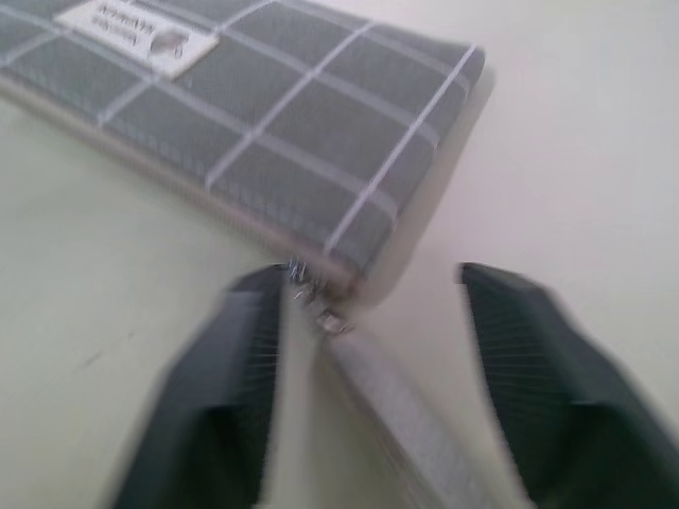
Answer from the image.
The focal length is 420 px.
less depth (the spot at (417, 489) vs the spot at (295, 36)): the spot at (417, 489)
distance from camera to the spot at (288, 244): 11.3 cm
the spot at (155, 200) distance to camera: 13.3 cm
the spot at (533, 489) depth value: 7.1 cm
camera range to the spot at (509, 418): 7.7 cm
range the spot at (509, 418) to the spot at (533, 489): 1.2 cm
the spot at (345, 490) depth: 9.2 cm
